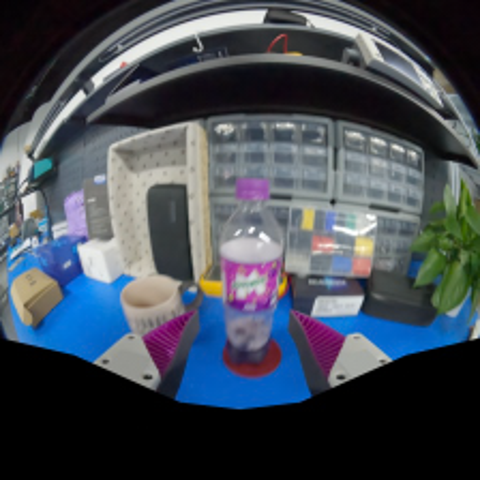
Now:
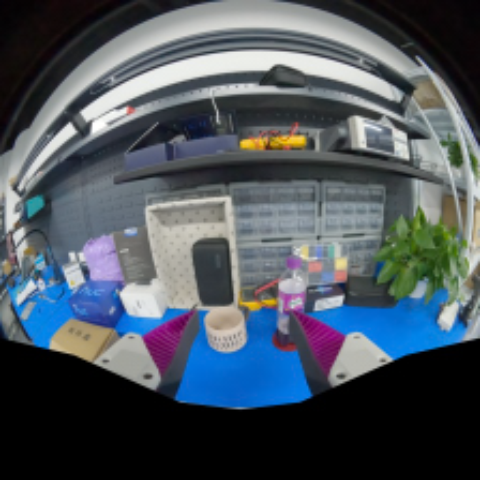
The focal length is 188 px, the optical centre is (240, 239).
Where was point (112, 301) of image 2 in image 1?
[70, 254]
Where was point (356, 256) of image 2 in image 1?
[386, 242]
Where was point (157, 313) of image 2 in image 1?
[106, 277]
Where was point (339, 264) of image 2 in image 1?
[361, 247]
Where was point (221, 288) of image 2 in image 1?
[178, 253]
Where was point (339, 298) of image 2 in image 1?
[355, 302]
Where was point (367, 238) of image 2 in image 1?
[402, 218]
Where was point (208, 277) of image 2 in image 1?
[162, 235]
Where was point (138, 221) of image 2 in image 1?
hidden
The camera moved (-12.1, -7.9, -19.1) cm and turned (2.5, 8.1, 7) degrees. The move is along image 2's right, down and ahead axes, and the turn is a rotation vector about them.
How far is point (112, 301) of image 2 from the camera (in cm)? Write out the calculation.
Match in image 1: (70, 254)
Lens distortion: too large to triangulate
Estimated depth ≈ 49.0 cm
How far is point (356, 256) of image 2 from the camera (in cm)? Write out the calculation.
Match in image 1: (386, 242)
Lens distortion: too large to triangulate
Estimated depth ≈ 59.6 cm
